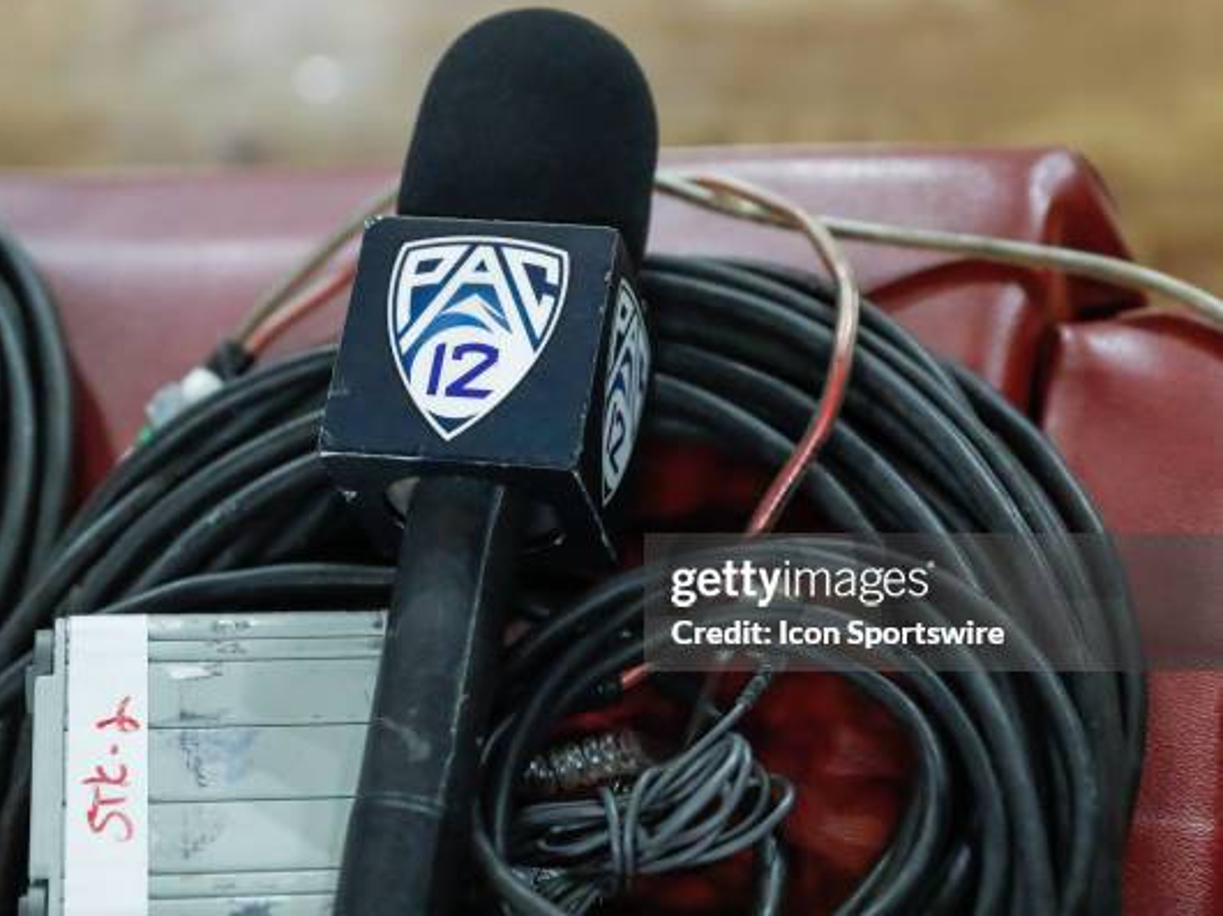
[request] How about the black foam windscreen at 536,128, does it exceed 0.14 meters across?
[reply] No.
[request] Depth of the black foam windscreen at 536,128 from the viewer? I need it in metres. Use a full sentence.
[reply] The black foam windscreen at 536,128 sits 0.674 meters from the camera.
[request] Depth reading at the cable connector at 587,762? I need it in metres. Use a full sentence.
[reply] The distance between the lens and the cable connector at 587,762 is 0.692 meters.
[request] How wide is the cable connector at 587,762, so I know how far to open the claw? I need it in metres. Use a full sentence.
[reply] A grasp on the cable connector at 587,762 requires a jaw opening of about 0.013 meters.
[request] How much is the distance from the cable connector at 587,762 to the black foam windscreen at 536,128? I need it in metres. Use a full sentence.
[reply] A string stretched from the cable connector at 587,762 to the black foam windscreen at 536,128 would measure 0.177 meters.
